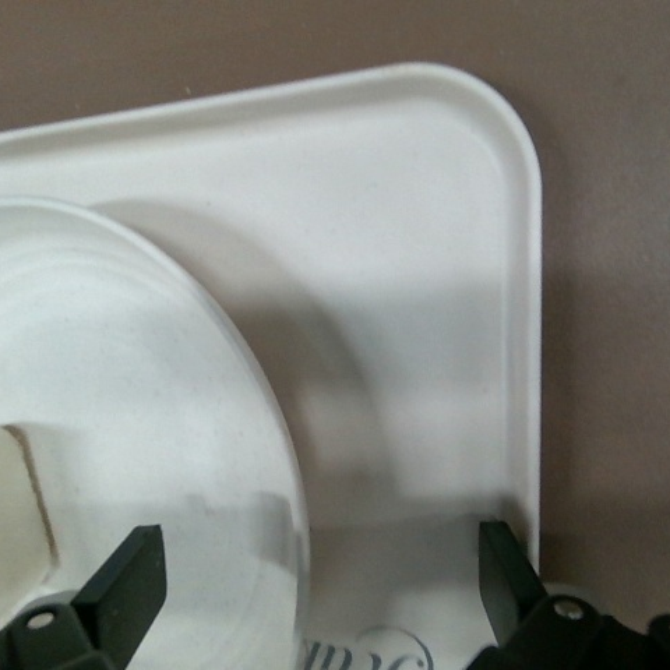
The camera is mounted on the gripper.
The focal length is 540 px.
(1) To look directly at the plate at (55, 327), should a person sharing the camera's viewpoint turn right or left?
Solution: Left.
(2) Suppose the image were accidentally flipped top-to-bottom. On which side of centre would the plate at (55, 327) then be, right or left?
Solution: Left.
